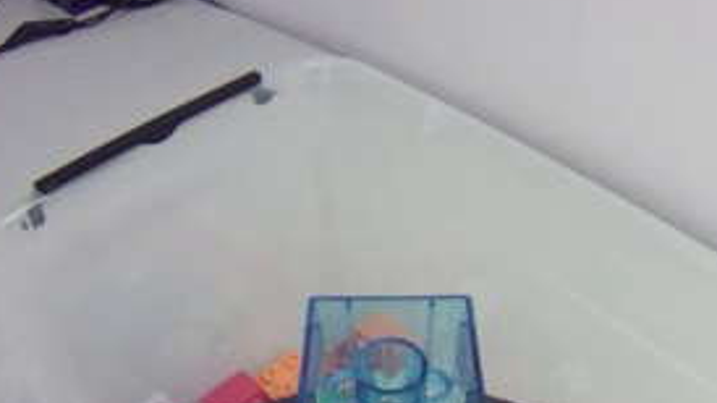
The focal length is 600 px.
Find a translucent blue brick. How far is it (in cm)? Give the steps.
Location: (391, 393)
Opposite edges: (299, 399), (484, 395)
Span in pixels = √((484 − 299)² + (399 − 395)²) = 185 px
Physical span ≈ 3.2 cm
Depth = focal length × physical span ÷ span in pixels = 600 × 3.2 ÷ 185 = 10.4 cm
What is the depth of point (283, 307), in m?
0.316
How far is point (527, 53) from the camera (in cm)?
48.7
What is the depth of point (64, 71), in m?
0.620
